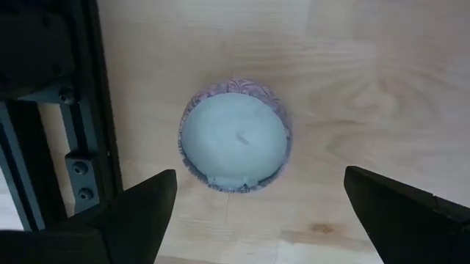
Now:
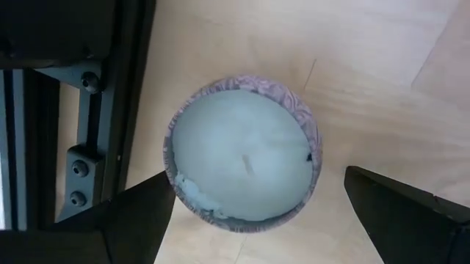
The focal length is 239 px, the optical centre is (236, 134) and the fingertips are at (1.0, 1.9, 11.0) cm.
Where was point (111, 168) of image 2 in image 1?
[104, 163]
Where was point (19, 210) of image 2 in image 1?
[34, 215]
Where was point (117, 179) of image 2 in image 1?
[112, 170]
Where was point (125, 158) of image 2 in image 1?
[113, 153]
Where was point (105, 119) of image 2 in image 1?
[88, 124]
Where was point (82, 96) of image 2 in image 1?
[63, 109]
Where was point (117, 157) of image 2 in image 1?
[107, 153]
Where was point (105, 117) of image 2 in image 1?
[87, 123]
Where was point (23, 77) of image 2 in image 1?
[5, 109]
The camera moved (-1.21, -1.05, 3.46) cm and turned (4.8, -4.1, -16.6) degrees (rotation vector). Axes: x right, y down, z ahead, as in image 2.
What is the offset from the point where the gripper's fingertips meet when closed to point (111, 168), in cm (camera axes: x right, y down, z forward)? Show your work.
In image 1: (104, 163)
Lens distortion: small
Corrected for the turn = (104, 163) rotated by (-4.8, 4.1, 16.6) degrees = (119, 146)
Shift in y = 146 - 168 = -22 px
Pixels from centre = 146 - 134 = 12 px
Depth = (focal length · move down - pixels from centre · move ahead) / shift = (239 · (-1.05) - 12 · 3.46) / (-22) = (-250.95 - 41.52) / (-22) = -292.47 / (-22) = 13.3 cm
Right of the camera = (x - centre x) · depth / focal length = (111 - 236) · 13.3 / 239 = -7.0 cm
Down from the camera = (y - centre y) · depth / focal length = (168 - 134) · 13.3 / 239 = 1.9 cm
From the fingertips = (right, down, depth) - fingertips = (-7.0, 1.9, 13.3) - (1.0, 1.9, 11.0) = (-8.0, 0.0, 2.3) cm
Between the fingers? no
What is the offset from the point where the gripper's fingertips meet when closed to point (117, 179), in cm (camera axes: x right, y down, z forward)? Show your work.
In image 1: (112, 170)
Lens distortion: small
Corrected for the turn = (112, 170) rotated by (-4.8, 4.1, 16.6) degrees = (124, 155)
Shift in y = 155 - 179 = -24 px
Pixels from centre = 155 - 134 = 21 px
Depth = (focal length · move down - pixels from centre · move ahead) / shift = (239 · (-1.05) - 21 · 3.46) / (-24) = (-250.95 - 72.66) / (-24) = -323.61 / (-24) = 13.5 cm
Right of the camera = (x - centre x) · depth / focal length = (117 - 236) · 13.5 / 239 = -6.7 cm
Down from the camera = (y - centre y) · depth / focal length = (179 - 134) · 13.5 / 239 = 2.5 cm
From the fingertips = (right, down, depth) - fingertips = (-6.7, 2.5, 13.5) - (1.0, 1.9, 11.0) = (-7.7, 0.6, 2.5) cm
Between the fingers? no
